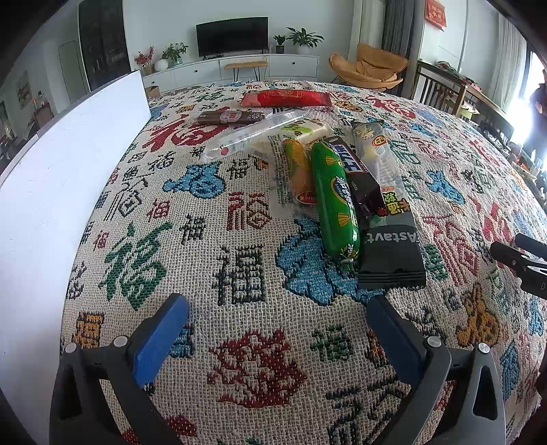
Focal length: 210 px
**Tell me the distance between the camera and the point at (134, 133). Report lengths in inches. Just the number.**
9

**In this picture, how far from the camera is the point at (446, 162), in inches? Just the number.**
8

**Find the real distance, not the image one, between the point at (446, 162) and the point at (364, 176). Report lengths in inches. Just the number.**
8

